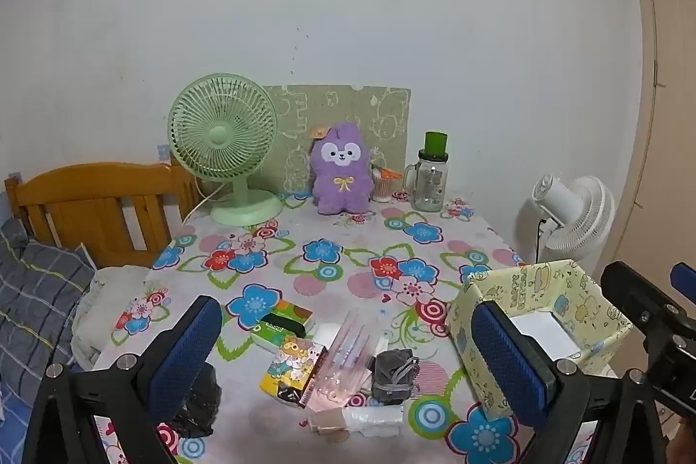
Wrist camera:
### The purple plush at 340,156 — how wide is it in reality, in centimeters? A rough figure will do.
13 centimeters

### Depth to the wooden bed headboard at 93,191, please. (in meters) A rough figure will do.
0.69 meters

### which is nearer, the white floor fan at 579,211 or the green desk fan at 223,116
the green desk fan

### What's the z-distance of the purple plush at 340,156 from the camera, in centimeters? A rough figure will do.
68 centimeters

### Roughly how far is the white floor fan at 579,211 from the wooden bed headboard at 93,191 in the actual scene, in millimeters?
1473 millimeters

